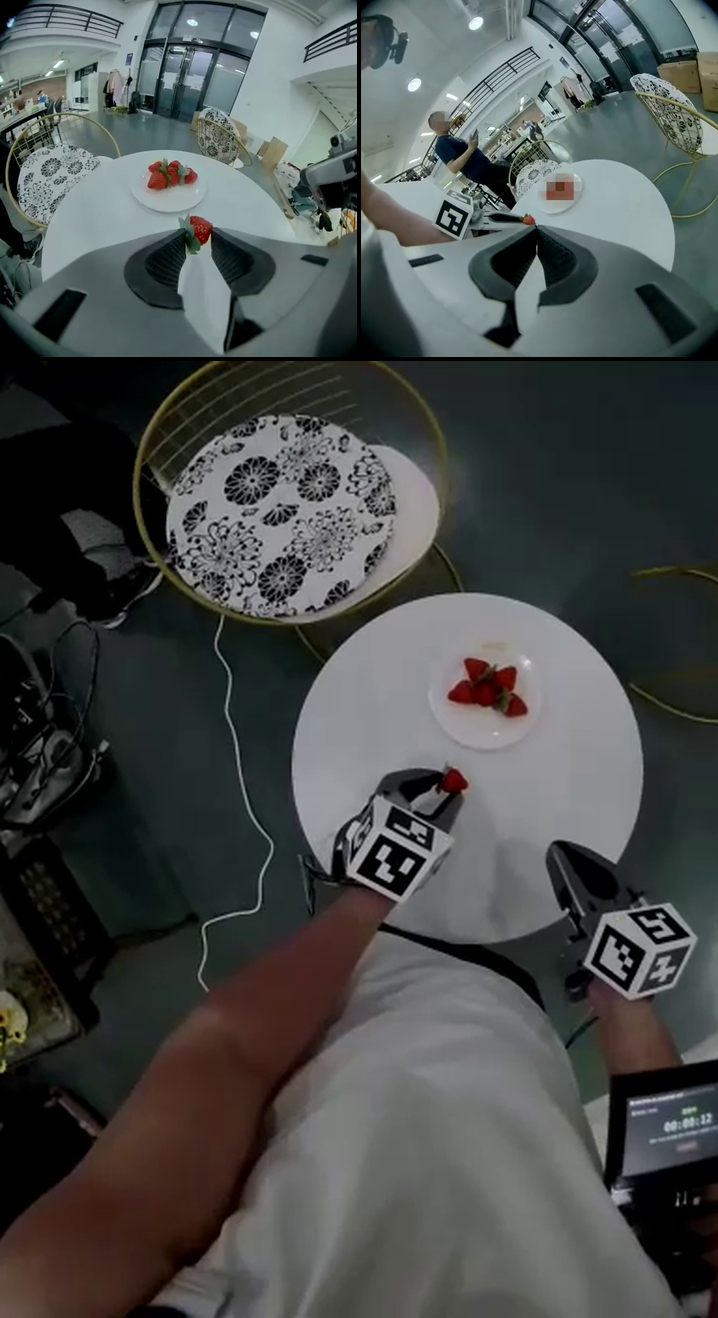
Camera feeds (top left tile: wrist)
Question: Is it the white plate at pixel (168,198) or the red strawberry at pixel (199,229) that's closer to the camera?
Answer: The red strawberry.

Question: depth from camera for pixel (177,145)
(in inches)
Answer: Around 86.4 inches.

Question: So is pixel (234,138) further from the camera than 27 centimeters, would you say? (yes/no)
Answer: Yes.

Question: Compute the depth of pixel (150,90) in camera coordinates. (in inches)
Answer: Around 126.1 inches.

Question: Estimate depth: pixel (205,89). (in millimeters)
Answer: Around 2552 millimeters.

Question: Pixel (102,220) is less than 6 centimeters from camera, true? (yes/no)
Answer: No.

